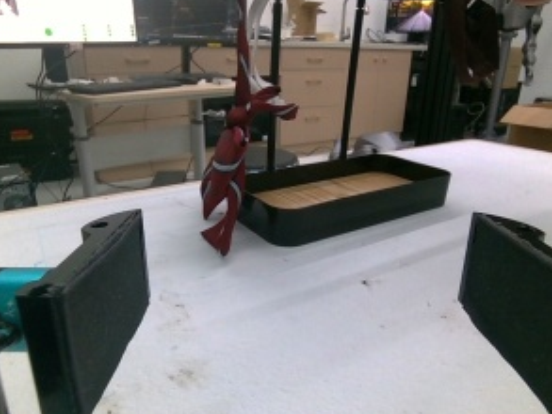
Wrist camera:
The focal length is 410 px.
**For pixel 328,57 and pixel 449,382, which is farther from the camera?**
The more distant is pixel 328,57.

**Looking at this photo, what's the depth of pixel 394,362?**
It's about 193 millimeters away.

**how far away is pixel 487,149 from the camera in this shot**
626 millimeters or so.

**Give me the depth of pixel 6,379.**
Its depth is about 177 millimeters.

**Let me check the distance from pixel 63,57 to pixel 328,57.**
That's roughly 2102 millimeters.

**Tell me how much more distant pixel 72,177 is than pixel 63,57.**
The gap is 1126 millimeters.

